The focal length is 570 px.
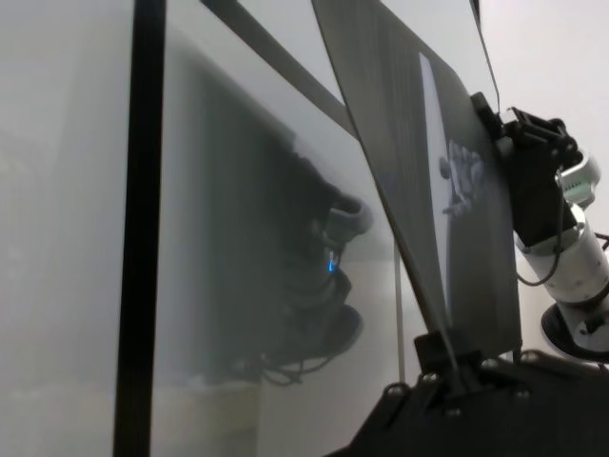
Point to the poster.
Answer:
[447, 190]

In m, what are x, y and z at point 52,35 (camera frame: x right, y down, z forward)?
(-0.077, -0.061, 0.172)

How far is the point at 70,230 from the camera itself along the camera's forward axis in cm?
17.4

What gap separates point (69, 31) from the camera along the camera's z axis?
178mm

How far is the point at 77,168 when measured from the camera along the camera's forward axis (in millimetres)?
177

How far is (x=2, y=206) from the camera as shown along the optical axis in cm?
15.6

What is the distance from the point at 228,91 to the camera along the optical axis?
0.26 meters

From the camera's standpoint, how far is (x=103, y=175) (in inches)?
7.34

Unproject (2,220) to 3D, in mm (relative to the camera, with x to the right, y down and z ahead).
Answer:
(-83, -5, 156)

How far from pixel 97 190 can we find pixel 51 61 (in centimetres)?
4.0

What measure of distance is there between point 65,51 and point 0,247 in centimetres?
6.3

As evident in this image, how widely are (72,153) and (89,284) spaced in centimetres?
4.0

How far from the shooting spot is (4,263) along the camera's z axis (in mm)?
156

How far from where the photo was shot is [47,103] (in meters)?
0.17
